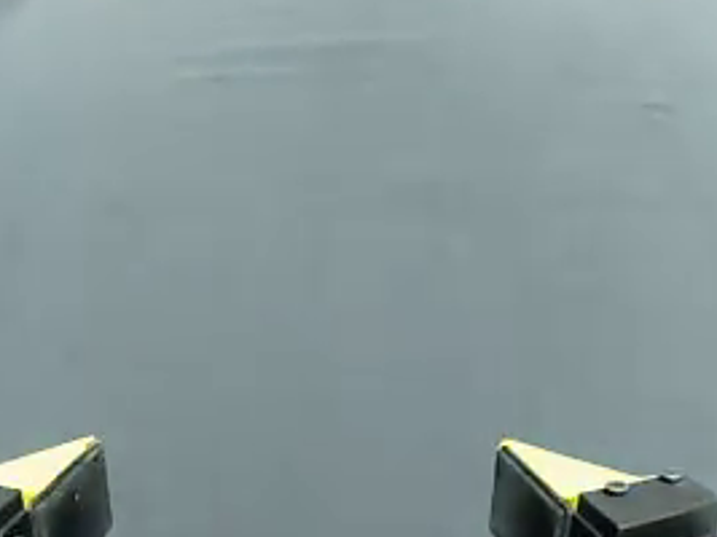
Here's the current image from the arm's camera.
From this vantage point, how far off is the spot at (482, 492)? Answer: About 22.3 centimeters.
Tell which is farther away: the spot at (516, 508) or the spot at (479, 178). Answer: I think the spot at (479, 178).
Length of the straight line joining the spot at (280, 224) and the spot at (643, 41)? Answer: Looks like 36.2 centimeters.
If you stretched a string from the spot at (516, 508) straight to the spot at (482, 492), how long would it be? Answer: Looks like 13.2 centimeters.
Estimate the camera's range to the spot at (280, 224). Answer: The spot at (280, 224) sits about 30.0 centimeters away.
What's the z-distance of the spot at (28, 221) from the camera? Answer: About 29.7 centimeters.
Tell me how far it is between the spot at (479, 178) and the spot at (414, 175). Answer: Straight line: 3.8 centimeters.
How far away from the viewer does the spot at (643, 41) sit? Answer: I'd say 42.4 centimeters.
